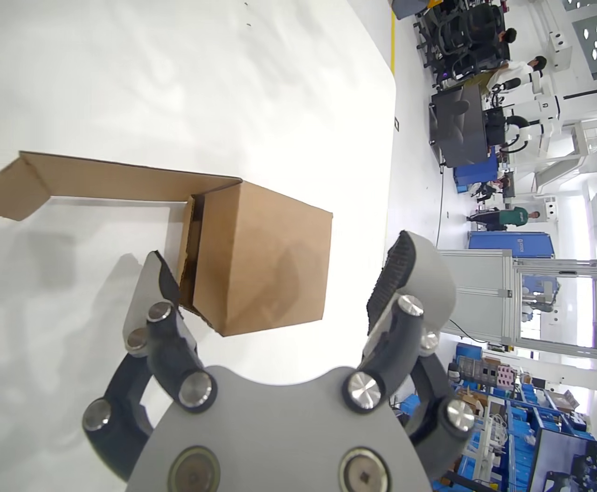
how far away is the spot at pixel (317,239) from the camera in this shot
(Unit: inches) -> about 6.3 in
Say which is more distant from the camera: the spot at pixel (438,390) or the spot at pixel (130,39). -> the spot at pixel (130,39)
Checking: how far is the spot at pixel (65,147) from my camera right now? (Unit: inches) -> about 5.1 in
